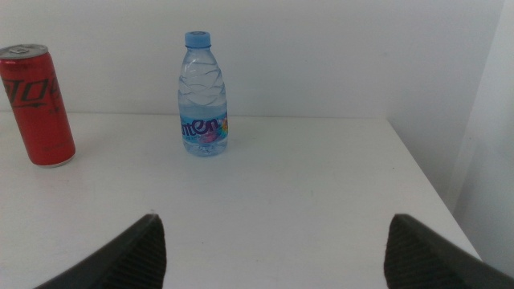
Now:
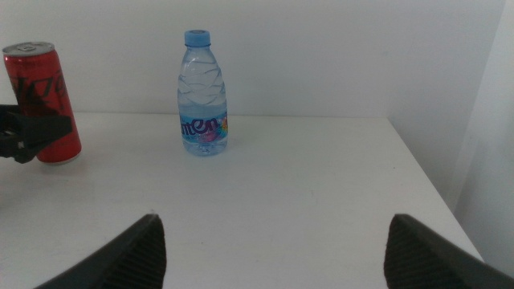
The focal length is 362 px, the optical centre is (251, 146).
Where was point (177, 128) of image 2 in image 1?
[178, 128]
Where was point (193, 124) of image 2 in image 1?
[194, 124]
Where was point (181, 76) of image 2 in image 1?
[181, 77]
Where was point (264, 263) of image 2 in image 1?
[265, 263]
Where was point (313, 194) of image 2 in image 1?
[313, 195]
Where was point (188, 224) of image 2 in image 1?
[188, 224]
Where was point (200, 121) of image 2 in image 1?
[200, 122]
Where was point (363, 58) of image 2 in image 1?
[362, 59]
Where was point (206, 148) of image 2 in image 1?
[207, 149]
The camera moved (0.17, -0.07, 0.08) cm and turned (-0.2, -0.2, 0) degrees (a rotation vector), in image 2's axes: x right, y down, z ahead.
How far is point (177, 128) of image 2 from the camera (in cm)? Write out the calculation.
Same point in image 1: (178, 128)
Lens distortion: small
Without the rotation = (178, 128) rotated by (0.2, 0.2, 0) degrees = (179, 127)
Parallax in x = 179 - 177 = 2 px, too small to triangulate
Depth ≈ 60.6 cm
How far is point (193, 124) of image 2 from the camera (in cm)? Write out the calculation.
Same point in image 1: (194, 124)
Lens distortion: small
Without the rotation = (194, 124) rotated by (0.2, 0.2, 0) degrees = (195, 123)
Parallax in x = 195 - 193 = 2 px, too small to triangulate
Depth ≈ 49.4 cm
